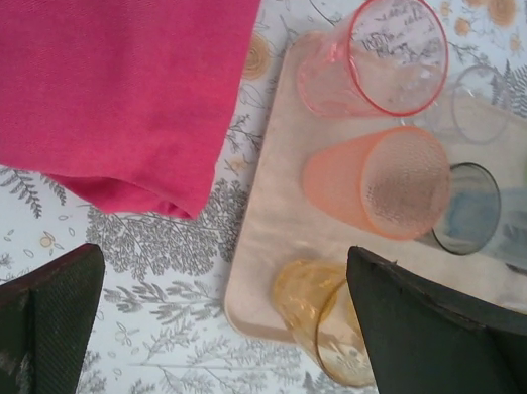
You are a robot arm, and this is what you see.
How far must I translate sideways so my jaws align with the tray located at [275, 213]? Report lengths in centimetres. right: 4.5 cm
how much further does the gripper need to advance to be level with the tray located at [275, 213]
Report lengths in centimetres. 13.4 cm
